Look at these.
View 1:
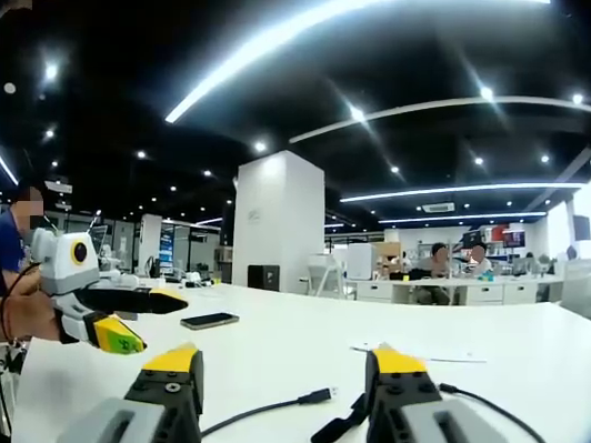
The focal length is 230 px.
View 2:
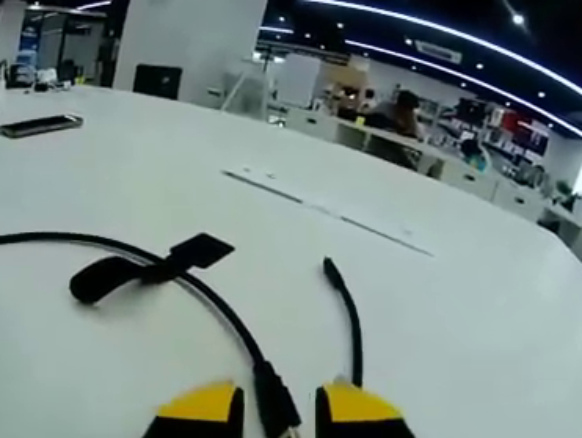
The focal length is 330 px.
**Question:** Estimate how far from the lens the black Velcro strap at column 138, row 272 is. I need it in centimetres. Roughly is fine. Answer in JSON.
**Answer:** {"value_cm": 18}

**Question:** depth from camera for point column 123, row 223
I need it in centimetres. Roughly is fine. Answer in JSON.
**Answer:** {"value_cm": 26}

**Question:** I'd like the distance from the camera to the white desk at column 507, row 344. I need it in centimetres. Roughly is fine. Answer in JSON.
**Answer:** {"value_cm": 23}

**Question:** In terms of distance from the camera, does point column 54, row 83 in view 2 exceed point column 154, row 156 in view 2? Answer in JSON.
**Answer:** {"value": true}

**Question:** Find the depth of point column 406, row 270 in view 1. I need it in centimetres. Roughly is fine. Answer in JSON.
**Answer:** {"value_cm": 269}

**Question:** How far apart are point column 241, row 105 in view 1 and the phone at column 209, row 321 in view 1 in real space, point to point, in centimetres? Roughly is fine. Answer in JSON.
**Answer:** {"value_cm": 269}

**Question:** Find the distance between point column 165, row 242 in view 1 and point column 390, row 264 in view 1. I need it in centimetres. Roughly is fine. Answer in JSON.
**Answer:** {"value_cm": 489}

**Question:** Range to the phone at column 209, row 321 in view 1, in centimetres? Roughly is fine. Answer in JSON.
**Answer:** {"value_cm": 55}

